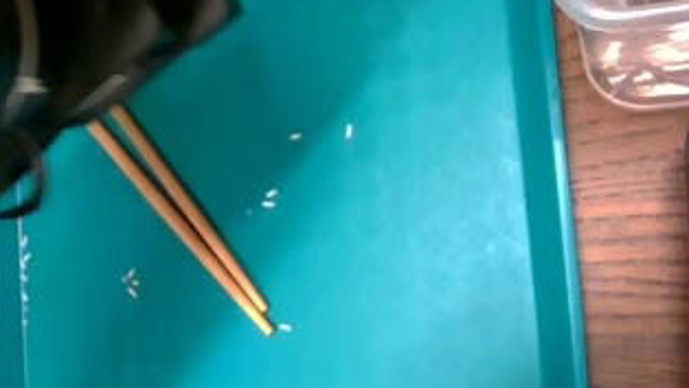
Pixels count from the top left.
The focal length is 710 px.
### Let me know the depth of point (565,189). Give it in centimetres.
About 29.7 cm

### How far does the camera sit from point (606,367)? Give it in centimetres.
About 29.8 cm

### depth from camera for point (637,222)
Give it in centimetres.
About 30.2 cm

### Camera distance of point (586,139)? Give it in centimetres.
About 31.1 cm

